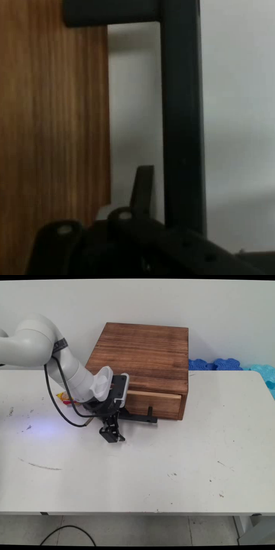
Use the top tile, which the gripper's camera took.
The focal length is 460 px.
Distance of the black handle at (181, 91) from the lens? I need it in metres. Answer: about 0.171m
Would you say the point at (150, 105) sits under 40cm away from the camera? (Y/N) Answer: Y
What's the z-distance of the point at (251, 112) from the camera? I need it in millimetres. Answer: about 228mm
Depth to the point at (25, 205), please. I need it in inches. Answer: about 6.3in
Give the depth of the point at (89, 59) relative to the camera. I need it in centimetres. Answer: about 21.6cm
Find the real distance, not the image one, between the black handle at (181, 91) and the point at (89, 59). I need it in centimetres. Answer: about 6.2cm
